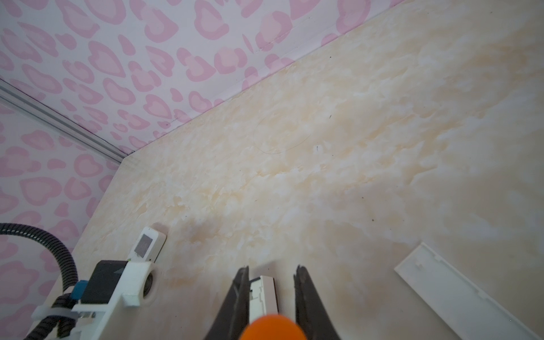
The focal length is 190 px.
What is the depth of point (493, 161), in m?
0.146
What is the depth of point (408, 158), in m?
0.179
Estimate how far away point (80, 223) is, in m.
0.564
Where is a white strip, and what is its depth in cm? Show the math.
Pixel: (476, 318)
Opposite edges: (449, 325), (479, 288)
Size in the image = √((479 − 449)² + (325 − 288)²) = 48 px
Physical size ≈ 2.9 cm
Depth = focal length × physical size ÷ size in the image = 190 × 2.9 ÷ 48 = 11.5 cm
